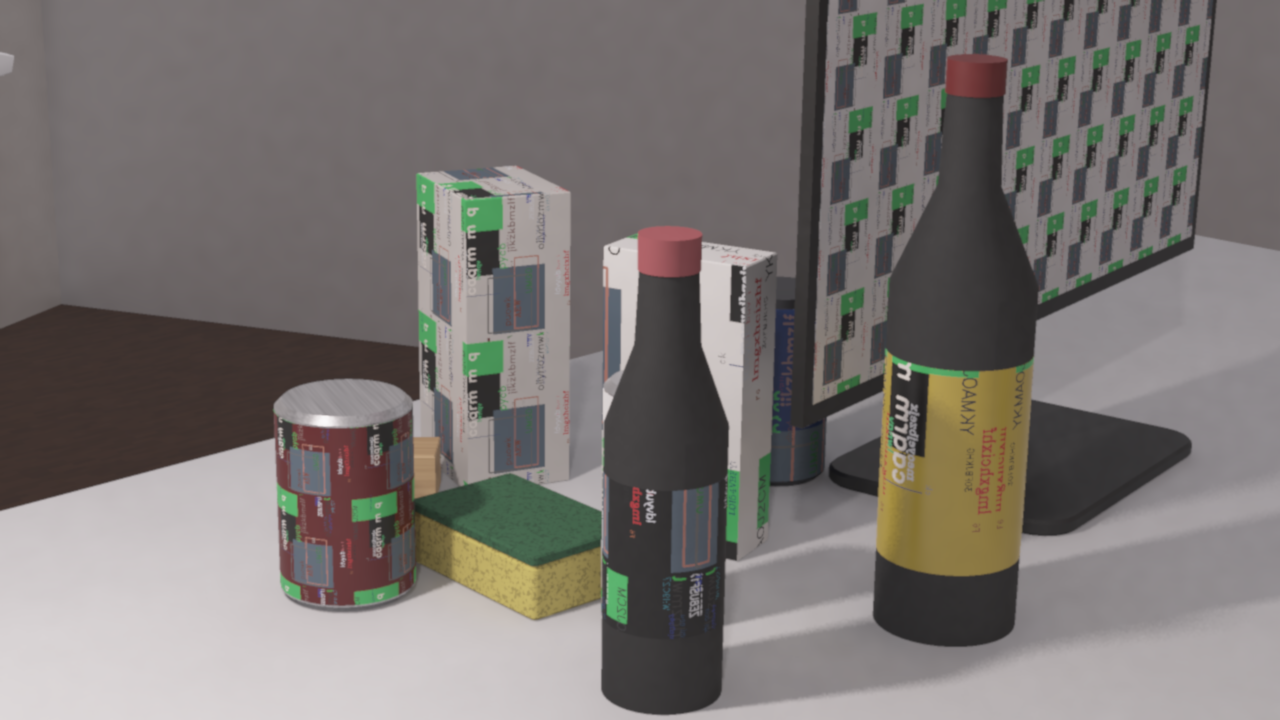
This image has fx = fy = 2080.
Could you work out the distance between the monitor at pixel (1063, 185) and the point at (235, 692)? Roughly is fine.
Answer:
roughly 2 feet
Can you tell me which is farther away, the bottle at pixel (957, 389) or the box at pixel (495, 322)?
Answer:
the box
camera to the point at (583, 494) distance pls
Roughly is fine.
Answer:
roughly 4 feet
